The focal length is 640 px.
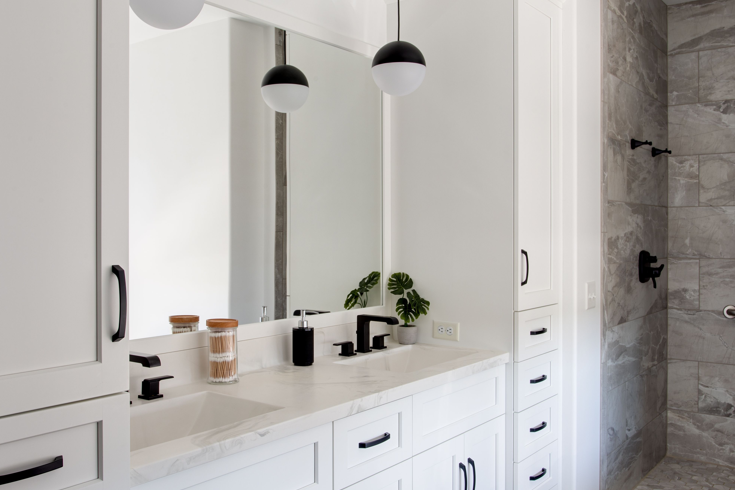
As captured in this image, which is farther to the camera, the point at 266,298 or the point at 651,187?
the point at 651,187

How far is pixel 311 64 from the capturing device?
245 cm

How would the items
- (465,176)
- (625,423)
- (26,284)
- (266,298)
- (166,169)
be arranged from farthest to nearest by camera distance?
1. (625,423)
2. (465,176)
3. (266,298)
4. (166,169)
5. (26,284)

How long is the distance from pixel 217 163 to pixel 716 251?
10.4 feet

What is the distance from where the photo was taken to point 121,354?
117 cm

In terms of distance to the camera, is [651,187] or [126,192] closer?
[126,192]

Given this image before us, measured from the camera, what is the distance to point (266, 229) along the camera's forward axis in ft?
7.41

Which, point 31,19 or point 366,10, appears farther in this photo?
point 366,10

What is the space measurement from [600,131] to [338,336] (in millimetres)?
1610

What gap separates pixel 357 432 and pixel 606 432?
73.7 inches

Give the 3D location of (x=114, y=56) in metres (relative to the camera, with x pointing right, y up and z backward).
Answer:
(-0.46, 0.34, -1.16)

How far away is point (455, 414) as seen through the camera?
2.21 metres

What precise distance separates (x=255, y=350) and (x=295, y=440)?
0.67 meters

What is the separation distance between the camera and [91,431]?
3.65 feet

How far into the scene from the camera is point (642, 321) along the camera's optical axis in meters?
3.63

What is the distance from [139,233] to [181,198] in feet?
0.59

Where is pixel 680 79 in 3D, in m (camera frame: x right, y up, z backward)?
(1.88, 0.99, -4.02)

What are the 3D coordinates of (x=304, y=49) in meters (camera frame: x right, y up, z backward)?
(-0.24, 0.73, -2.42)

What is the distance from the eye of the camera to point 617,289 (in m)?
3.28

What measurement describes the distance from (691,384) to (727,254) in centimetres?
81

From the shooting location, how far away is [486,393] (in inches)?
94.2

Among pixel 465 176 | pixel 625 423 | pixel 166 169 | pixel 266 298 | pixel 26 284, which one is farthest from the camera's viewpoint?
pixel 625 423

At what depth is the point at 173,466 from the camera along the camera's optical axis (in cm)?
124
